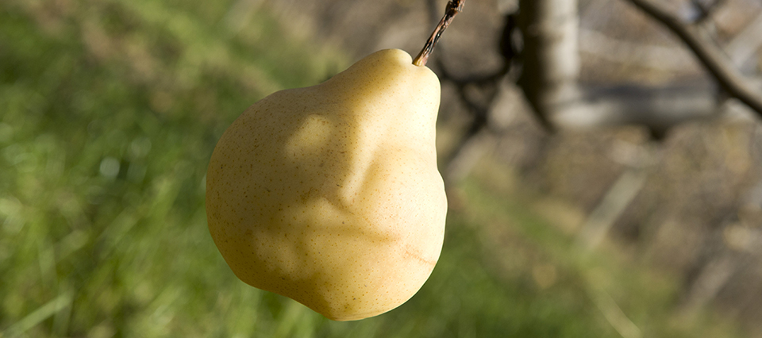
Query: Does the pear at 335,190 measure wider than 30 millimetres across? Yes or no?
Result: Yes
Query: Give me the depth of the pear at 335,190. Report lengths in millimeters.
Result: Around 181 millimetres
